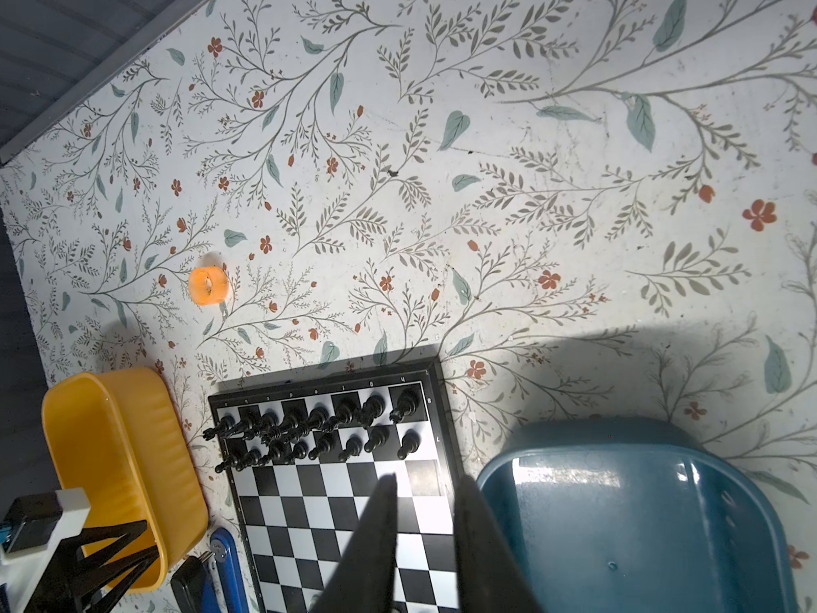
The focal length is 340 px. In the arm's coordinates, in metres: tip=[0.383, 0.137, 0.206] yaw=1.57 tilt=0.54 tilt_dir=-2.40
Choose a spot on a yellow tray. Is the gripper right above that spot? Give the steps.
Yellow tray: at (143, 448)
Spot straight below the gripper: (515, 347)
Gap right in the picture ~ -0.398 m
Gap up in the picture ~ -0.126 m
Picture right, in the arm's axes = (cos(yaw), sin(yaw)) = (cos(1.57), sin(1.57)) = (0.001, 1.000)
Picture up, in the arm's axes = (-sin(yaw), cos(yaw)) = (-1.000, 0.001)
Move = gap right * picture right + gap up * picture up = -0.398 * (0.001, 1.000) + (-0.126) * (-1.000, 0.001) = (0.126, -0.398) m
New position = tip + move = (0.383, 0.137) + (0.126, -0.398) = (0.509, -0.261) m
Length of the move = sqrt(0.126**2 + (-0.398)**2) = 0.417 m
Lined up (within 0.02 m)? 0.417 >= 0.02, so no
